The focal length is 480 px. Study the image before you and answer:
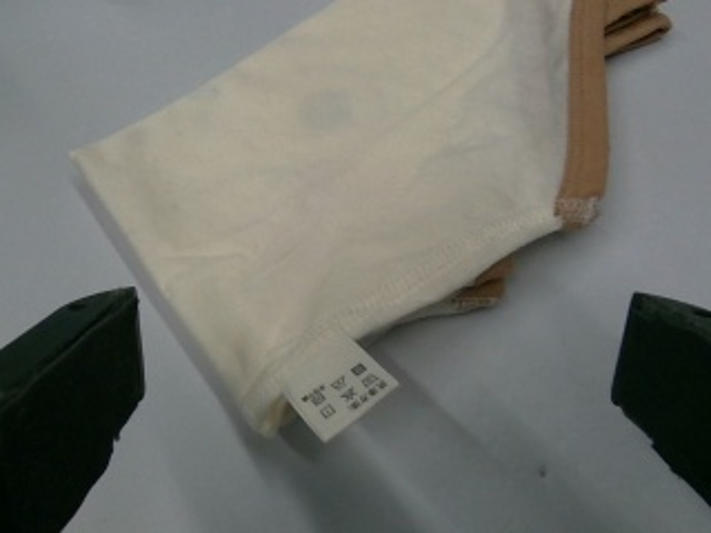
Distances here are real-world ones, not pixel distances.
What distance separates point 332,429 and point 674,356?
0.059 metres

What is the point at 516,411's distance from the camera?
0.410 ft

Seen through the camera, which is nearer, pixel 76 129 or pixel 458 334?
pixel 458 334

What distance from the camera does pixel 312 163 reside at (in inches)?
6.56

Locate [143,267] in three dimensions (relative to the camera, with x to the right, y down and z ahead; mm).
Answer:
(-72, 0, 160)

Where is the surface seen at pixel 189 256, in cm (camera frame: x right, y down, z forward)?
(-5.1, -0.3, 14.5)

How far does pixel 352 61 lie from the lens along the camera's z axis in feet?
0.640

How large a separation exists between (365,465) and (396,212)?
71 mm

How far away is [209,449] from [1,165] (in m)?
0.162

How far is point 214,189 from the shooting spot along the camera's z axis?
0.165 meters

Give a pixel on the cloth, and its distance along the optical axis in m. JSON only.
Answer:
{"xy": [347, 189], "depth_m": 0.157}

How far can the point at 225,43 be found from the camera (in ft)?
0.739

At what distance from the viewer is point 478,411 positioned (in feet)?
0.413

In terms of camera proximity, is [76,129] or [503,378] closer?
[503,378]

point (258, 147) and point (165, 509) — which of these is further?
point (258, 147)

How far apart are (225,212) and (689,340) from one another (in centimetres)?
12.8

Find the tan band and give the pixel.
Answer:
(585, 105)

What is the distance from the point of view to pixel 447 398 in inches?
5.06

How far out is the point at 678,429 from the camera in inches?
2.95

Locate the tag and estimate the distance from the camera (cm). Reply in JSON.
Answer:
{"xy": [338, 398], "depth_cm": 9.9}
